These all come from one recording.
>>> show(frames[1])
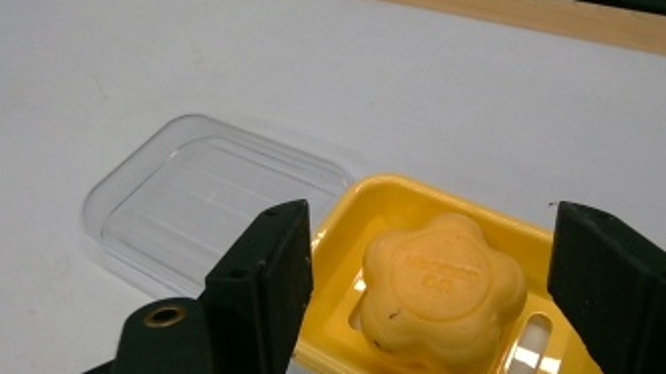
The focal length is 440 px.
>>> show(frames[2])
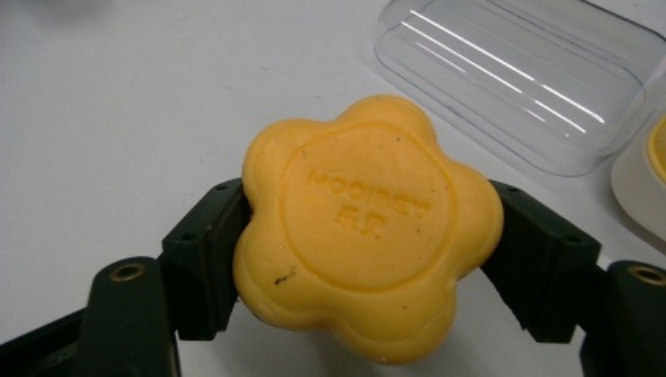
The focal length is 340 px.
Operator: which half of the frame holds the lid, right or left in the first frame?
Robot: Left.
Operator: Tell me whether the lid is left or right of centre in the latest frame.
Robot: Right.
